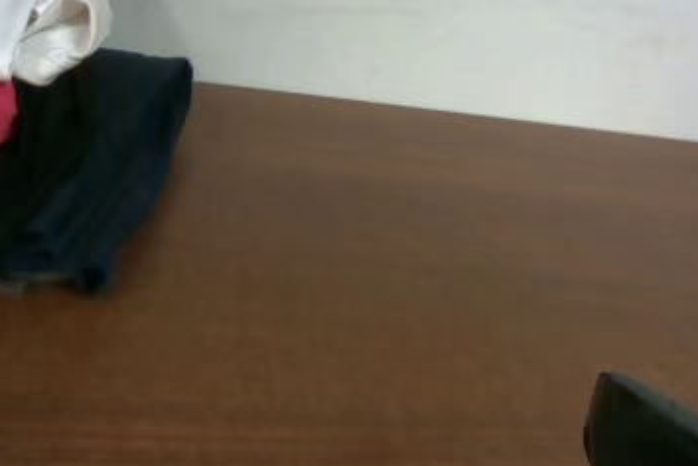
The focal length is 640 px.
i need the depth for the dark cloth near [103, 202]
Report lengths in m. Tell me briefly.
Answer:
Roughly 0.361 meters.
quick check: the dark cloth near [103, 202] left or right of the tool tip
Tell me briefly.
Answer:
It's left for the dark cloth near [103, 202].
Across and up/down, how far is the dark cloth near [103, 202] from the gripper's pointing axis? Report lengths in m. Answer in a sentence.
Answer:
Move the gripper 0.101 meters to the left and 0.096 meters down.
